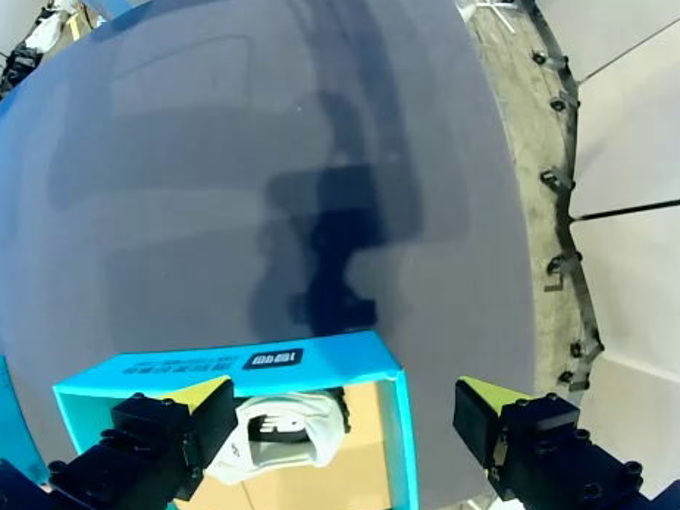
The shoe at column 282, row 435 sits 30 cm from the camera.
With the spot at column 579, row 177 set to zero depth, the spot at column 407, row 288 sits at -68 cm.
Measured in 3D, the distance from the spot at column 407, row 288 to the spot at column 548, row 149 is 138 cm.
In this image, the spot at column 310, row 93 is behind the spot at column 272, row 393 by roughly 15 cm.
